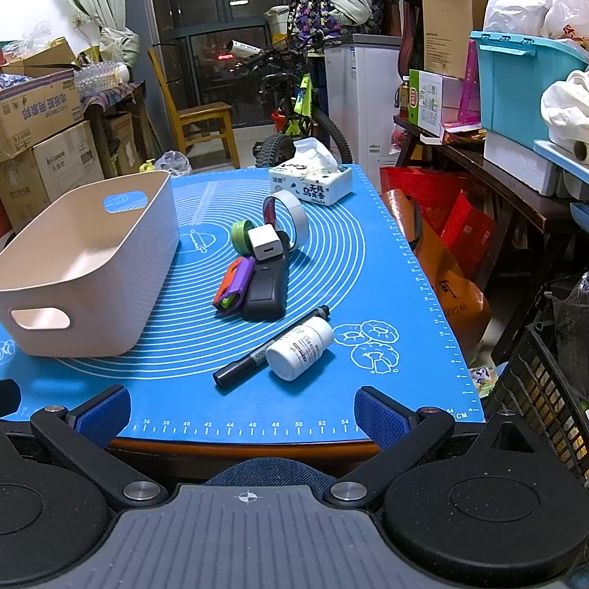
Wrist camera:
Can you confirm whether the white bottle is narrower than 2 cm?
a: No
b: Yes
a: No
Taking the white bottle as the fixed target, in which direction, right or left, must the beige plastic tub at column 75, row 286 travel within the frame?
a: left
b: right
b: right
